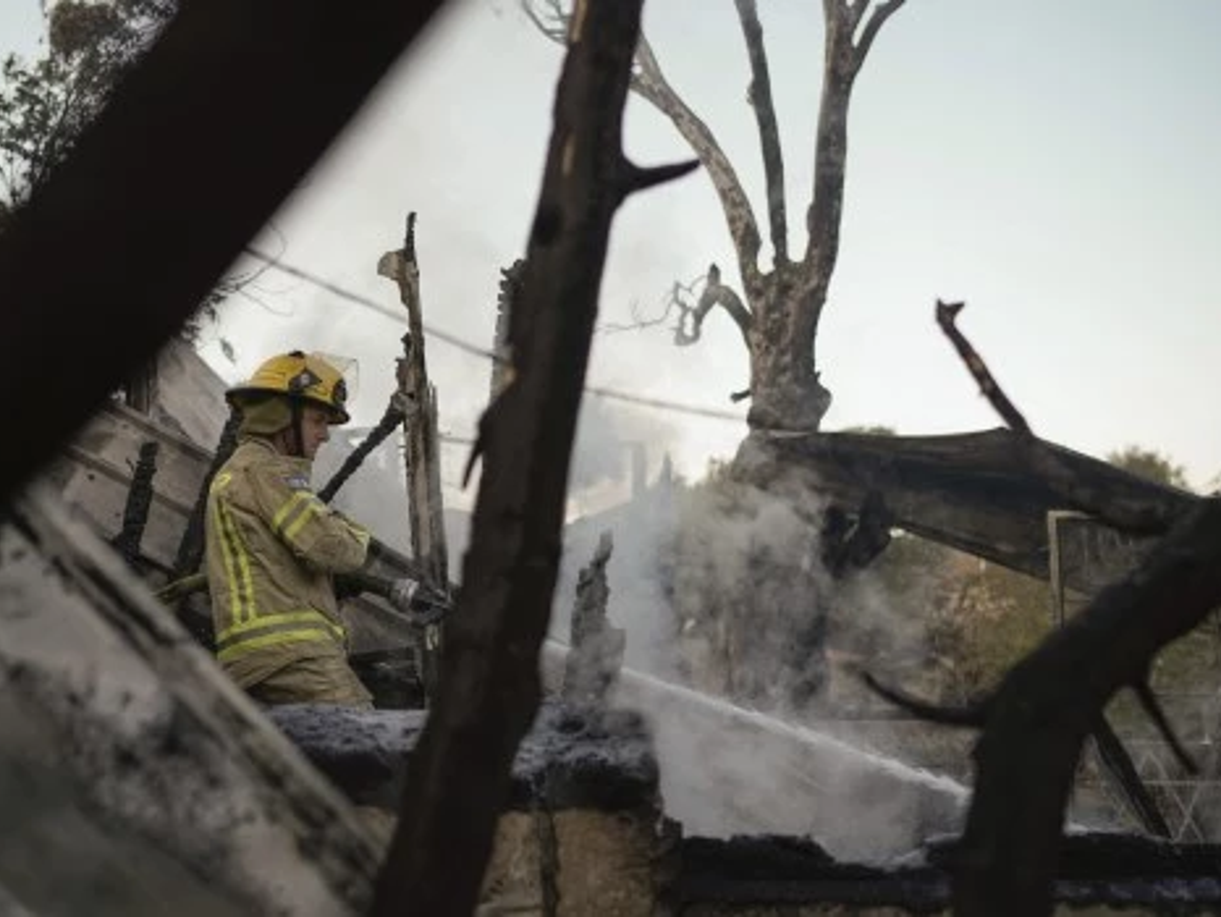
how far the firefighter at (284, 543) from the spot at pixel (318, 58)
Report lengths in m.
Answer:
3.01
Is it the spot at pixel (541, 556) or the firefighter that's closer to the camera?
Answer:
spot at pixel (541, 556)
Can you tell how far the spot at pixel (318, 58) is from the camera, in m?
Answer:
2.07
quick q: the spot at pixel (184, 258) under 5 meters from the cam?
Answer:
Yes
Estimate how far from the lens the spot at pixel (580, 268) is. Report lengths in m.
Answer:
2.31
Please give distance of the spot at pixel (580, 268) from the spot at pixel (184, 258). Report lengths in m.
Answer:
0.53
